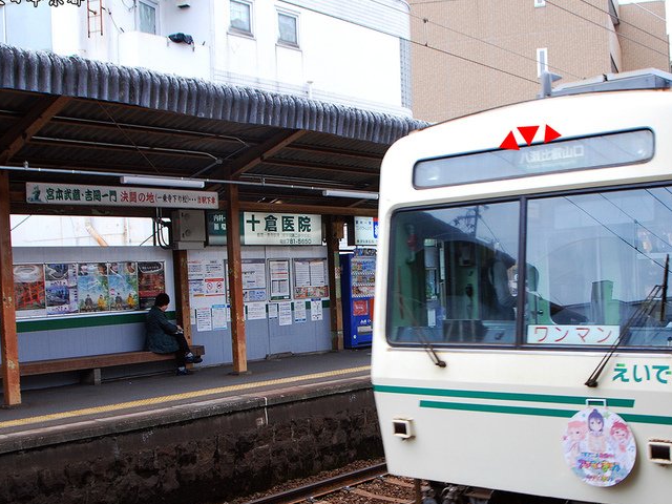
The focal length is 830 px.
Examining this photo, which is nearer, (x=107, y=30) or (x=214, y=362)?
(x=214, y=362)

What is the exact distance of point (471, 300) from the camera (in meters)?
4.88

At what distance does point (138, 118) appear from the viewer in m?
9.31

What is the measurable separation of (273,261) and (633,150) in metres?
9.81

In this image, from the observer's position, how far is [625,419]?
4.15 metres

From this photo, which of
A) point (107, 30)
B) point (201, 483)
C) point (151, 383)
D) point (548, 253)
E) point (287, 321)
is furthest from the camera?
point (107, 30)

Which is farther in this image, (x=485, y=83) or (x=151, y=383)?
(x=485, y=83)

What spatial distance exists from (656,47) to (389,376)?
36.4 meters

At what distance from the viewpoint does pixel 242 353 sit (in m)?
11.8

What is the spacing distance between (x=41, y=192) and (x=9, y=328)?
1.56 metres

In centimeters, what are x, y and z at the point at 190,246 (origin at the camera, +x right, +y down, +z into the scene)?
(-212, -8, 1239)

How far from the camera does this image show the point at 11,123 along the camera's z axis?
8927 millimetres

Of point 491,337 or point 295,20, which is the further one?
point 295,20

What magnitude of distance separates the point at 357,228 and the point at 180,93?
7.08m

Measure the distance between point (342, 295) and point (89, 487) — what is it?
7.50 meters

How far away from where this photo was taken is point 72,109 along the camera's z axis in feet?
28.9

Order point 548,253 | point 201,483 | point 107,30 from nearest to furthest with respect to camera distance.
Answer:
point 548,253, point 201,483, point 107,30

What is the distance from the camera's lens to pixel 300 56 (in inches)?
954

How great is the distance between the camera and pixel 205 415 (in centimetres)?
889

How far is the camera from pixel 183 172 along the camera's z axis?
11.4m

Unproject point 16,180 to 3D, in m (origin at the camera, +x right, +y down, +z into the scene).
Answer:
(-3.88, -0.87, 10.50)

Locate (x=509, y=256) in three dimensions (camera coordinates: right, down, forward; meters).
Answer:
(0.99, 0.03, 4.69)

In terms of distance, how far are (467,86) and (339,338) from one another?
22.4 meters
